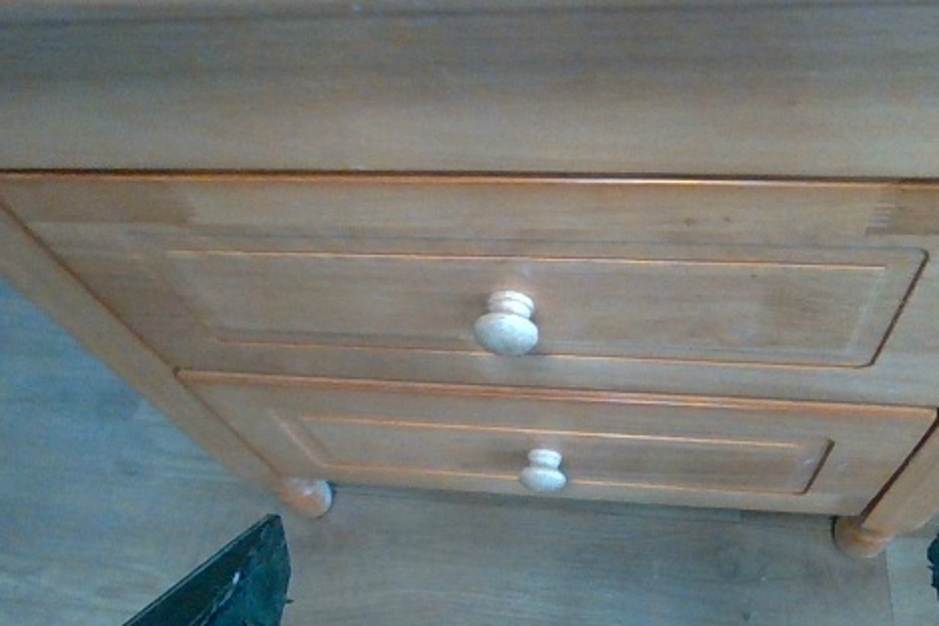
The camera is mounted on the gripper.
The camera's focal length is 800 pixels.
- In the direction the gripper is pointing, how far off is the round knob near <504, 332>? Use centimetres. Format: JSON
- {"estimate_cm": 18.9}
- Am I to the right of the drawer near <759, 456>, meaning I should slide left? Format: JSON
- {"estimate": false}
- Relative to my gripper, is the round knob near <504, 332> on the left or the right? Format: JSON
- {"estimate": "left"}
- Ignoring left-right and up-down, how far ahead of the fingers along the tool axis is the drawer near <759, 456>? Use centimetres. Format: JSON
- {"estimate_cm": 25.0}
